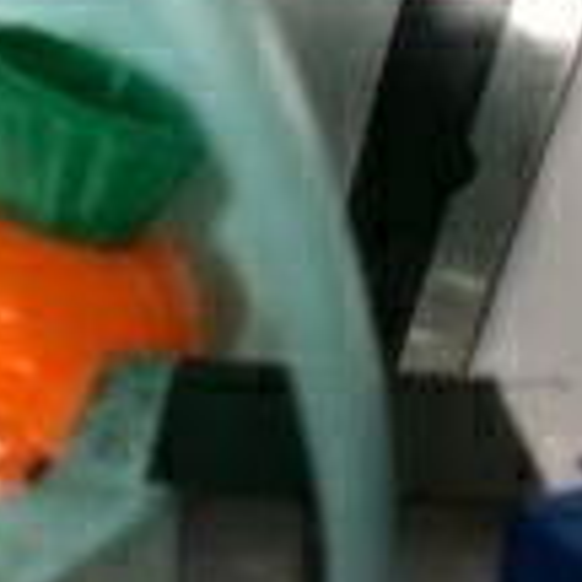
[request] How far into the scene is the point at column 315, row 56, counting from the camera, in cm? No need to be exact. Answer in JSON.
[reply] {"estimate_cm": 17}
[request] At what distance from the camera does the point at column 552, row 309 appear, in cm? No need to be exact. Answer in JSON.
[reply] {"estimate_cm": 18}
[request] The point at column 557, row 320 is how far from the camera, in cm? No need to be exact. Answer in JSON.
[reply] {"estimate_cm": 18}
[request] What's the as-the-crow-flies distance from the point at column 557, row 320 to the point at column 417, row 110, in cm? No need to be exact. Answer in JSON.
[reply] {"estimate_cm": 6}
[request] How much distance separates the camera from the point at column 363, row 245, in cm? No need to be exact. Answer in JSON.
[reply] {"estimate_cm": 17}
